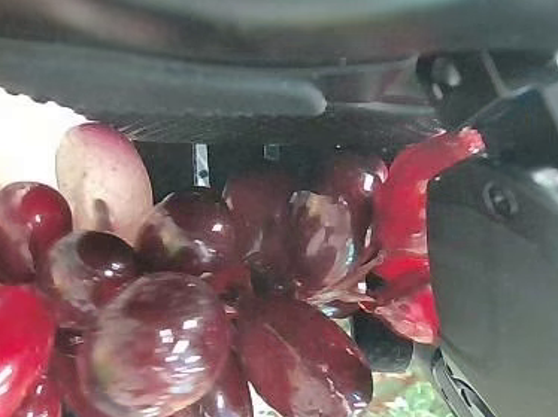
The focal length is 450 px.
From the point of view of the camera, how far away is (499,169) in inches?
2.36

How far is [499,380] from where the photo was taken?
0.074 m

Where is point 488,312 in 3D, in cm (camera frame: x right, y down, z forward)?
(3.3, 1.6, 7.0)

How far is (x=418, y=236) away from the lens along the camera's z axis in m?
0.100

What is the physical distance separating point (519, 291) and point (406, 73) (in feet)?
0.107

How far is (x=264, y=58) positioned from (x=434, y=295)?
2.01 inches

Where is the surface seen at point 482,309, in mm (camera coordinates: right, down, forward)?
(32, 16, 71)

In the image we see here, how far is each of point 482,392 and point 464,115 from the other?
1.94 inches

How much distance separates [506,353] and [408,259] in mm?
35

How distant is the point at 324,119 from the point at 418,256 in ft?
0.127

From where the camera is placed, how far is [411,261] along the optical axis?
108 mm

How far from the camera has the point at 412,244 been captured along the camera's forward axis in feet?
0.330

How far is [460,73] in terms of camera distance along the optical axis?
0.209 feet

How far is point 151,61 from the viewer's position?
5.7 centimetres

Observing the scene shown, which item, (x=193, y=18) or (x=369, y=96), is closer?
(x=193, y=18)

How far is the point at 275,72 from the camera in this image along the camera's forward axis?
0.199 feet

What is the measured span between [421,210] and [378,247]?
1.3 centimetres

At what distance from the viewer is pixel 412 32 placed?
55mm

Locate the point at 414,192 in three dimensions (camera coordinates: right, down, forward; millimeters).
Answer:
(29, -3, 100)
